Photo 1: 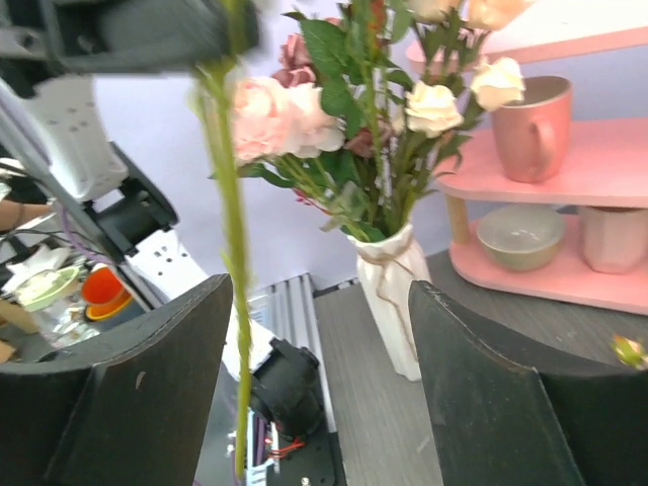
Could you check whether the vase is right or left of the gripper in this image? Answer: right
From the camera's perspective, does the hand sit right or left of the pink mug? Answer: left
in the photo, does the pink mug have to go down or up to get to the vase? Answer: down
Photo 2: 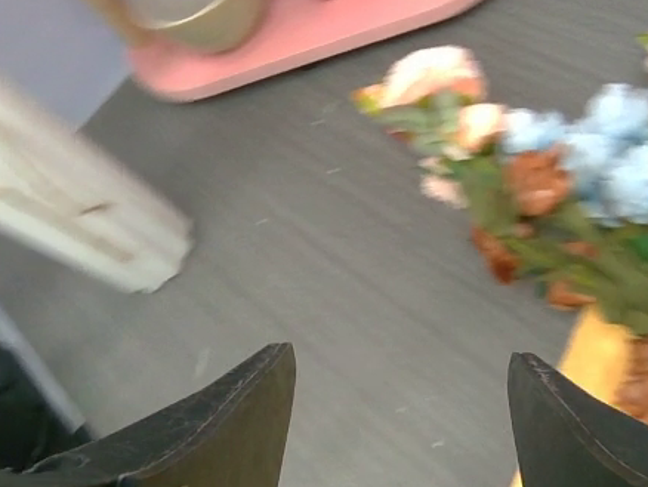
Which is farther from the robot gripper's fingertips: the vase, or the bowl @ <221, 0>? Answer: the bowl
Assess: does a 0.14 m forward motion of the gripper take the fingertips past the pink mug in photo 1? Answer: no
